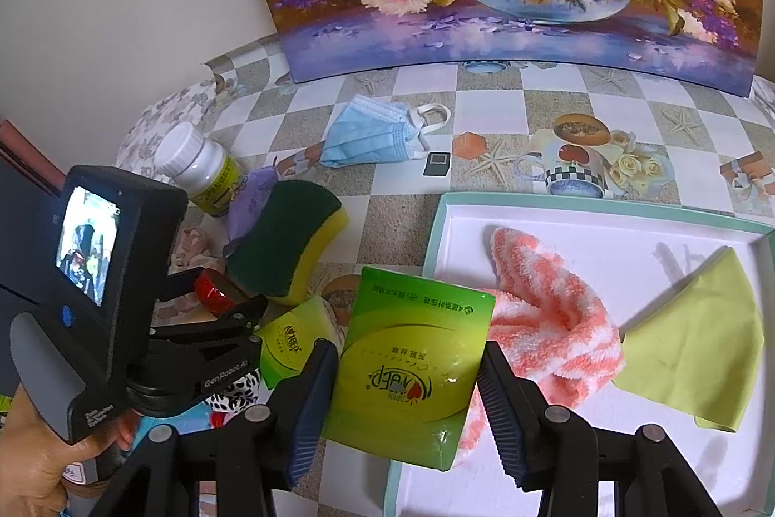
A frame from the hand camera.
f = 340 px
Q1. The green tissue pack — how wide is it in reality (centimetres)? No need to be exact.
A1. roughly 4 centimeters

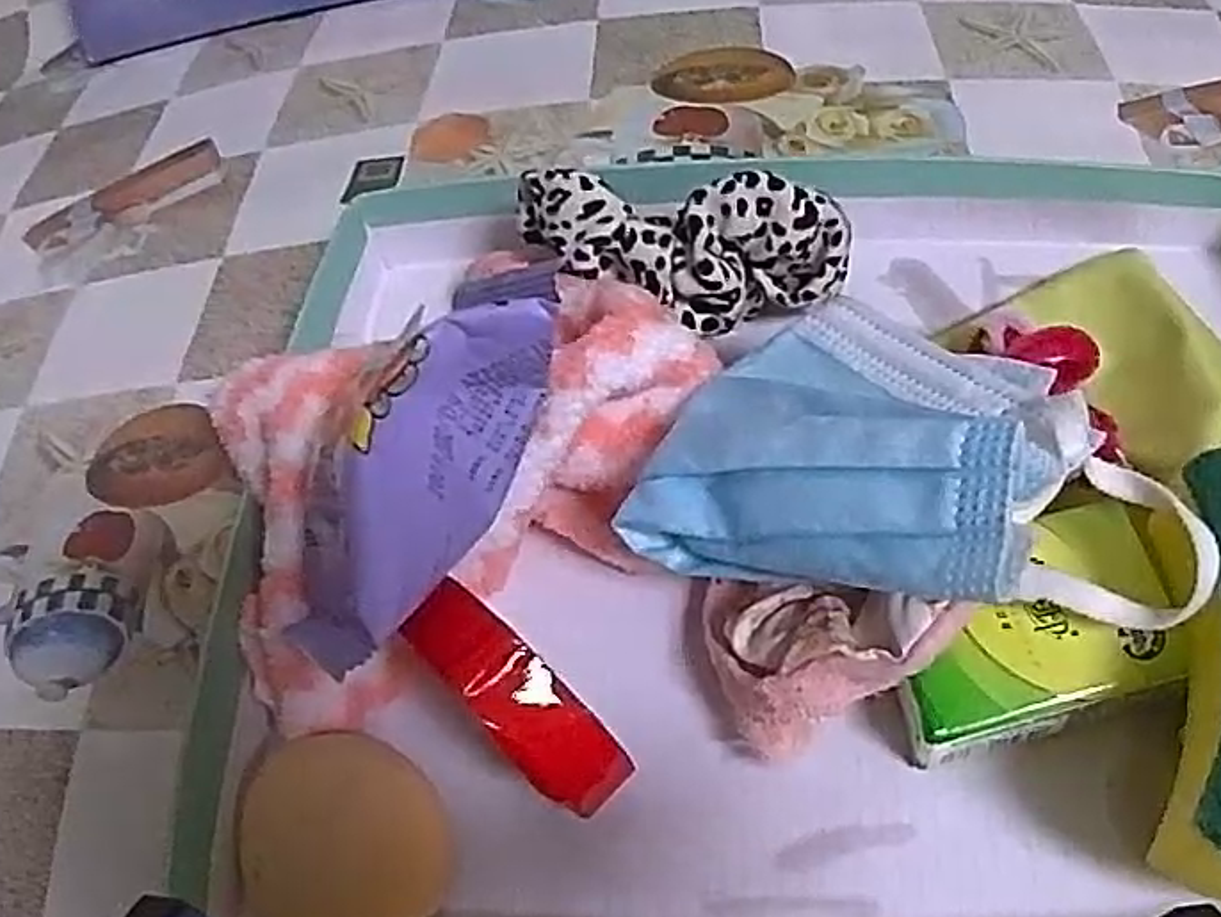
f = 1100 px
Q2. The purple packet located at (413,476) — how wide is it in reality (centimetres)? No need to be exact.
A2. roughly 4 centimeters

